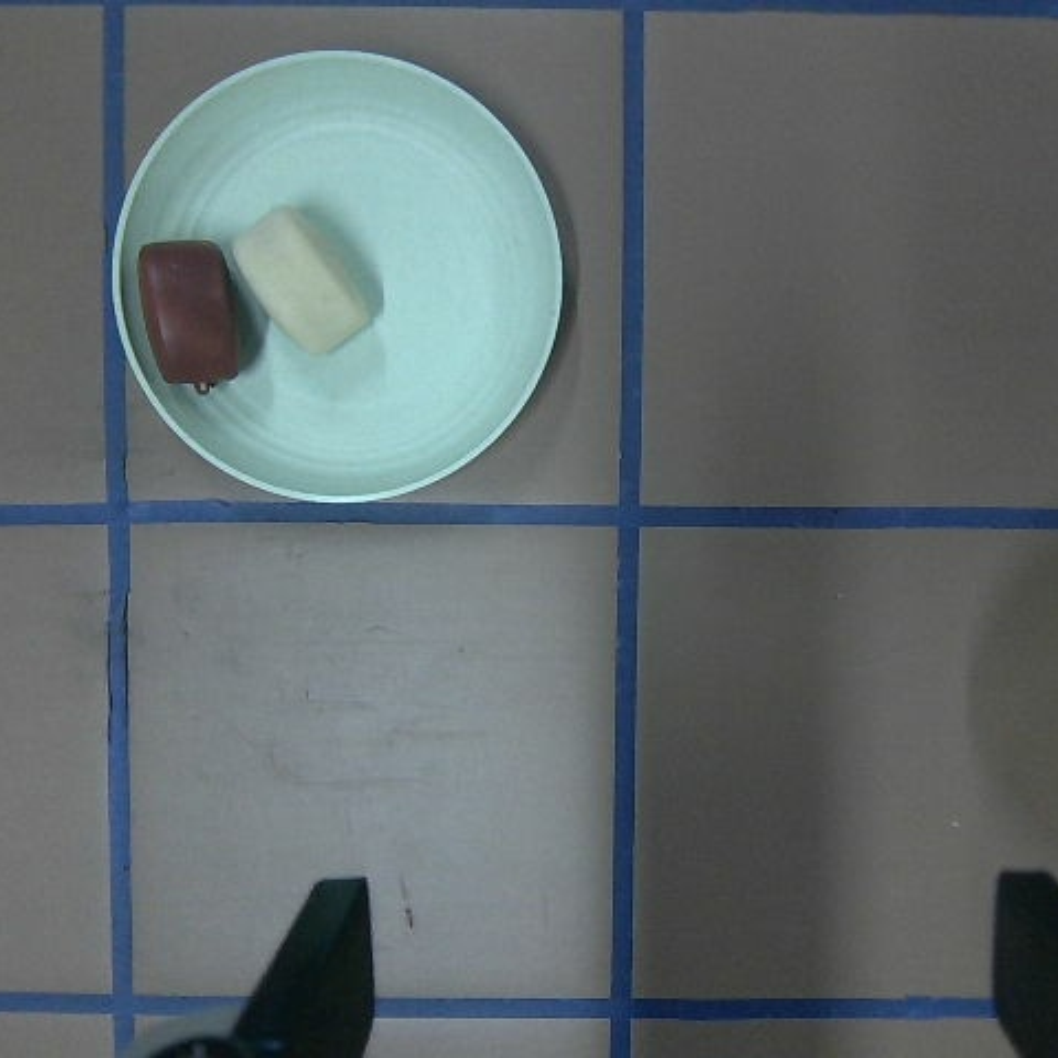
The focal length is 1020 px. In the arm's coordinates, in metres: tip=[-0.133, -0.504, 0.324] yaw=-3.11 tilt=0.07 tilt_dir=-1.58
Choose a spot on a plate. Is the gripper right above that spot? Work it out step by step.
Plate: at (426, 197)
Where the gripper would land: (622, 627)
Gap right in the image ≈ -0.089 m
Gap up in the image ≈ 0.204 m
Image right, in the arm's axes = (cos(yaw), sin(yaw)) = (cos(-3.11), sin(-3.11)) = (-1.000, -0.032)
Image up, in the arm's axes = (-sin(yaw), cos(yaw)) = (0.032, -1.000)
Move = gap right × image right + gap up × image up = -0.089 × (-1.000, -0.032) + 0.204 × (0.032, -1.000) = (0.096, -0.201) m
Goal = tip + move = (-0.133, -0.504) + (0.096, -0.201) = (-0.037, -0.705) m
Distance to move = √(0.096² + (-0.201)²) = 0.223 m
Lined up (within 0.02 m)? 0.223 ≥ 0.02, so no
